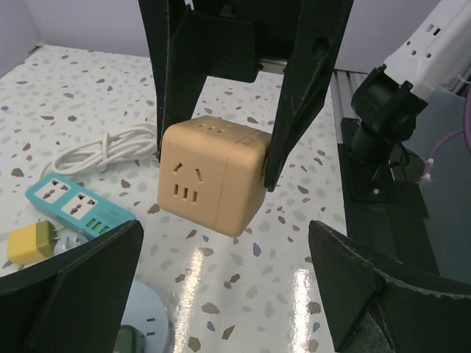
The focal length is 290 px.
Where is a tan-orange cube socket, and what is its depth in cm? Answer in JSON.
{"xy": [213, 156], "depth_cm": 15.3}
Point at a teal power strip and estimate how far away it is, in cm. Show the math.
Position in the image: (76, 207)
Edge pixels: (68, 227), (88, 190)
Apparent size = sqrt((88 - 68)**2 + (227 - 190)**2) = 42 px
Real size ~ 5.5 cm
Distance from the camera = focal length * real size / apparent size = 290 * 5.5 / 42 = 38.0 cm
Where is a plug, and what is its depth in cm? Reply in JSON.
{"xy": [30, 245], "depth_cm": 33.8}
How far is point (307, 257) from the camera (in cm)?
37.7
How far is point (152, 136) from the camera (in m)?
0.466
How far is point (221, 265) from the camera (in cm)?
36.3
